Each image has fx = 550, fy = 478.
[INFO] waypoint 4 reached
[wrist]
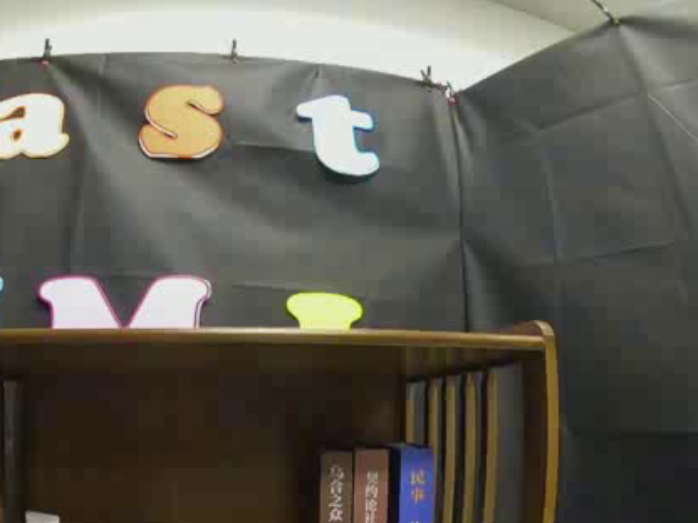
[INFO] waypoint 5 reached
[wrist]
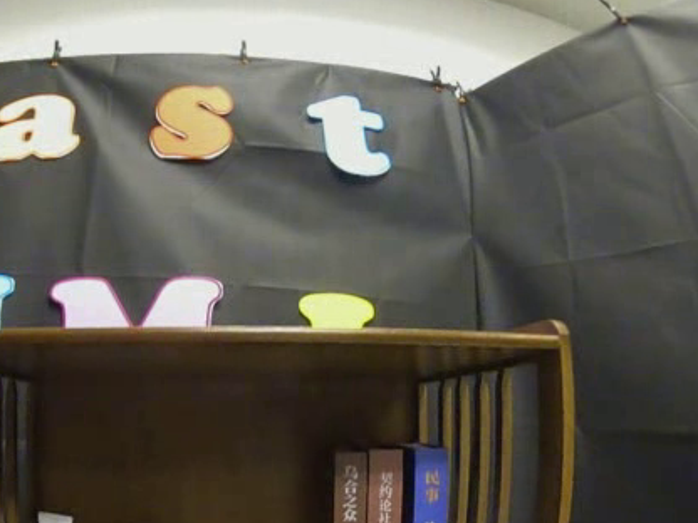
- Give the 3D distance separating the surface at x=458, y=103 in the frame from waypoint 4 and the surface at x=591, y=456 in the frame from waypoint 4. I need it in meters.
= 1.15
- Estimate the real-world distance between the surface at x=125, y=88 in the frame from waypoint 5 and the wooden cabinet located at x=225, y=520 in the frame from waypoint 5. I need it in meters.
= 1.20
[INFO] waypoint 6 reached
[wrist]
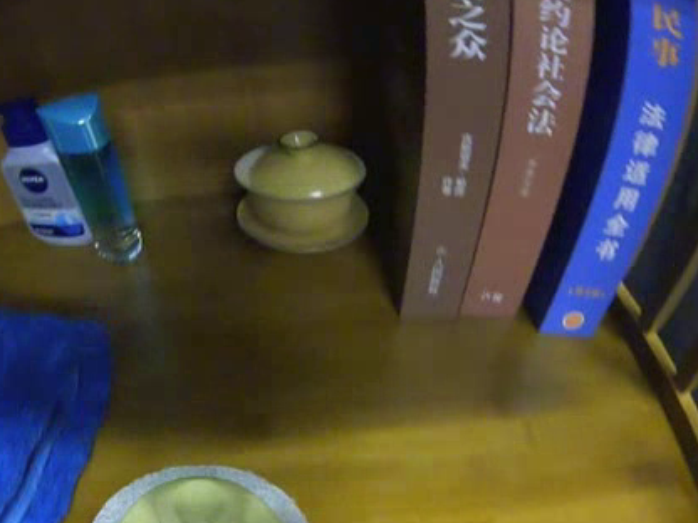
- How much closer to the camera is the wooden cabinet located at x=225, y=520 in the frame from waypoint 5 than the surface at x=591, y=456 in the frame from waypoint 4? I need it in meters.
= 0.29
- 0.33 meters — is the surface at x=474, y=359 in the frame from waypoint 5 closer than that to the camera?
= Nope.
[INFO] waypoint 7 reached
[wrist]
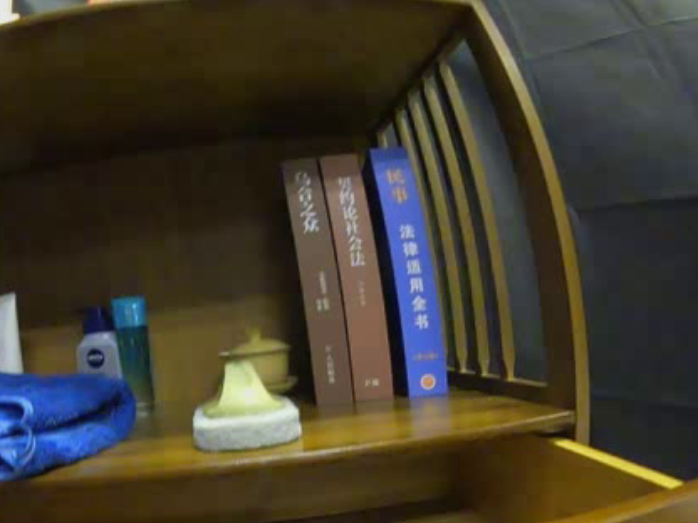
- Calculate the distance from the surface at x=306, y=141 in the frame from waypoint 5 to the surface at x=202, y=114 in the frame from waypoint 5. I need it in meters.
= 0.26
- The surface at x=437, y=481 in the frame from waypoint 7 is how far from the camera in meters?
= 0.46
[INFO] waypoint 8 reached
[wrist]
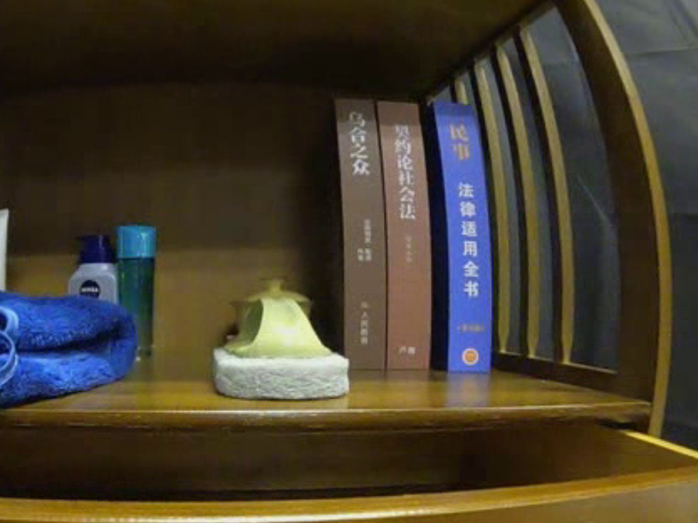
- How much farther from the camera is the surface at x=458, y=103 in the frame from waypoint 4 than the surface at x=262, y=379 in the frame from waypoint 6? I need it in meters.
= 1.28
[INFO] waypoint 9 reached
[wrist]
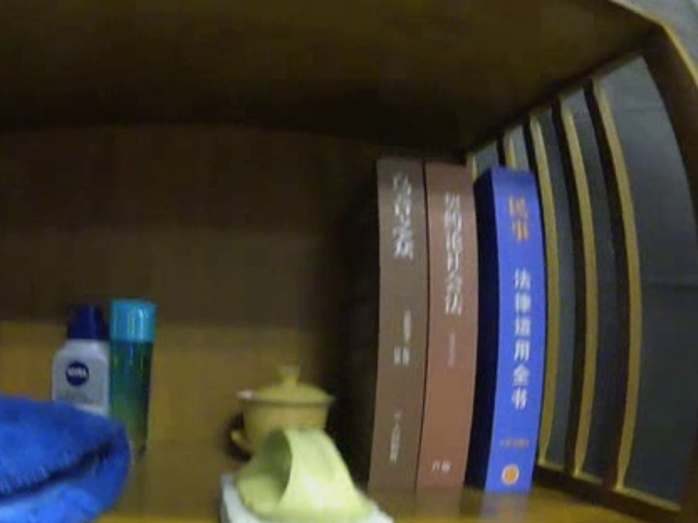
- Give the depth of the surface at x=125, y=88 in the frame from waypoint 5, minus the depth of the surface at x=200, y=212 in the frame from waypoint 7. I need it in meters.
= 0.62
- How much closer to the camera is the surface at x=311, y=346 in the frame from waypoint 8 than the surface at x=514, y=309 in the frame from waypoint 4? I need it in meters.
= 0.92
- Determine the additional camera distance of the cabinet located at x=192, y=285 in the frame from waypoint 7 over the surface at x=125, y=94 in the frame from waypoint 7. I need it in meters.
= 0.15
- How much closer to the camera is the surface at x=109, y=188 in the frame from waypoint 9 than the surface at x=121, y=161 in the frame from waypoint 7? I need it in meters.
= 0.15
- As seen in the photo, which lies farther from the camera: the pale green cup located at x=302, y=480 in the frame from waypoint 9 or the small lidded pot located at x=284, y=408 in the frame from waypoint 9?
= small lidded pot
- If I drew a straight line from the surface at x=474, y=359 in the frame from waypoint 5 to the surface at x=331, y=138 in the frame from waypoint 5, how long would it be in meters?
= 0.98
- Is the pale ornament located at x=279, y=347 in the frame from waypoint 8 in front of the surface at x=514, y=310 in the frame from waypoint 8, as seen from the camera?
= Yep.
